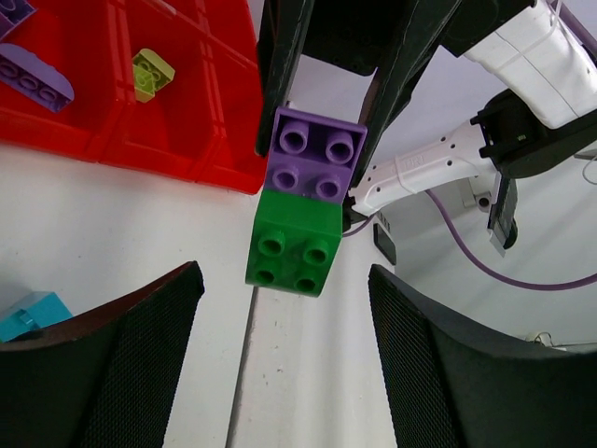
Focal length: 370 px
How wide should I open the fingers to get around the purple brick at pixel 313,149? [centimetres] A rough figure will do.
Around 3 centimetres across.
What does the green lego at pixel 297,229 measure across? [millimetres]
It measures about 30 millimetres.
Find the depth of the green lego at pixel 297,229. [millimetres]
123 millimetres from the camera.
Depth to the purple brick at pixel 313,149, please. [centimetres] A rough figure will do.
I'd estimate 13 centimetres.
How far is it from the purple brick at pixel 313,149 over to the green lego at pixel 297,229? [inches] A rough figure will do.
Around 1 inch.
